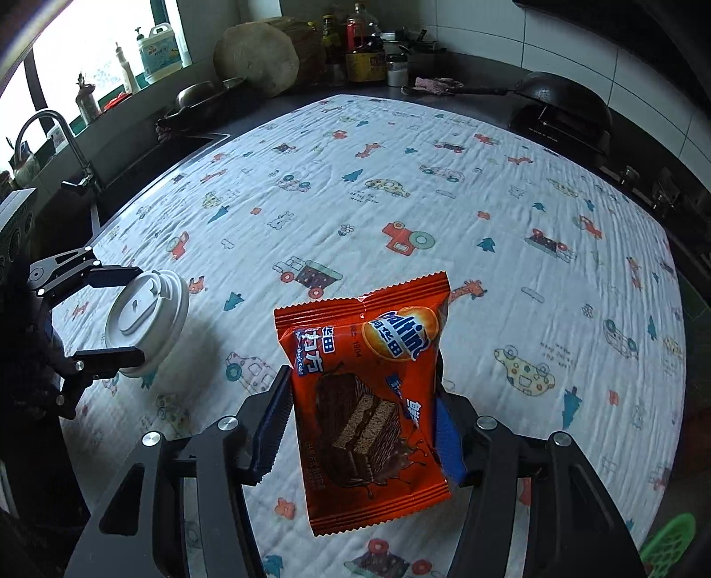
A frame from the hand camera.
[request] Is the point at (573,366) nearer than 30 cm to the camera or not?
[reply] Yes
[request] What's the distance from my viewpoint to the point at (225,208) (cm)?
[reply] It's 28.2 cm away.
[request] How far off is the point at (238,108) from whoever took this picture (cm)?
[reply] Roughly 59.6 cm.
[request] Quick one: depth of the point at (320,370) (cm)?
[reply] I'd say 10.5 cm.
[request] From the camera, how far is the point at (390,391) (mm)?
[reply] It's about 102 mm away.
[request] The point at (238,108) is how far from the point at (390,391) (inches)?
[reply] They're about 33.6 in apart.
